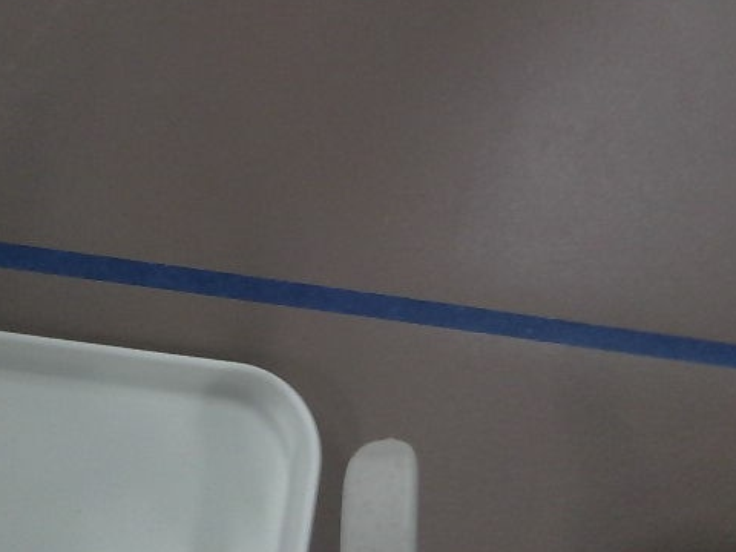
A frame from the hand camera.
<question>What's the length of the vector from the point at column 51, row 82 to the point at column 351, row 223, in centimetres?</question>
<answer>13.6cm.</answer>
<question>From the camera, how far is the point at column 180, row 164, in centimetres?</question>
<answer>28.2cm.</answer>
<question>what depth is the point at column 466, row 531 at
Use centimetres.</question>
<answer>24.8cm.</answer>
